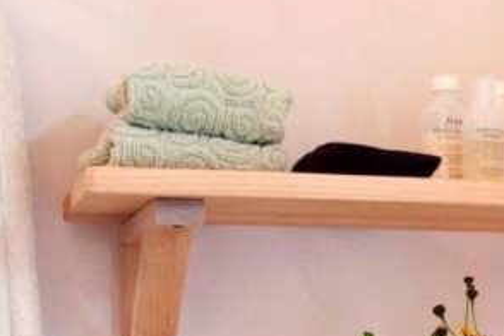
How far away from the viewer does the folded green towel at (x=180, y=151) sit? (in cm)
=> 126.6 centimetres
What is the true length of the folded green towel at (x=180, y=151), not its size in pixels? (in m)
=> 0.148 metres
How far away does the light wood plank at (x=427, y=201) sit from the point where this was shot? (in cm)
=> 130.3 centimetres
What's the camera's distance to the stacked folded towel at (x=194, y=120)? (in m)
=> 1.269 metres
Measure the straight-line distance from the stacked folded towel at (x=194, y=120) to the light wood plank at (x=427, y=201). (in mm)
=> 187 millimetres
